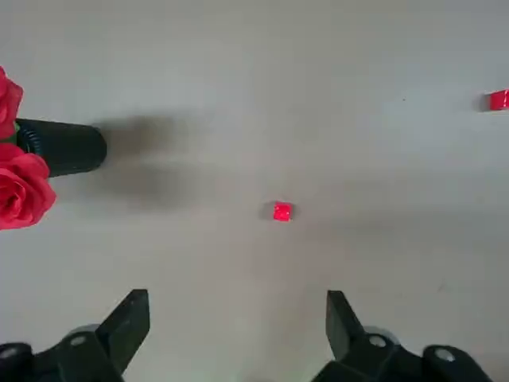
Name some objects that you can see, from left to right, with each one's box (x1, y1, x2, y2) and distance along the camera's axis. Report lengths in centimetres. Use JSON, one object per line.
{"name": "red rose", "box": [0, 143, 56, 230], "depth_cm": 37.9}
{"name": "black vase", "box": [16, 119, 107, 177], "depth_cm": 50.9}
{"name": "red cube", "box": [274, 201, 293, 222], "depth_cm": 59.6}

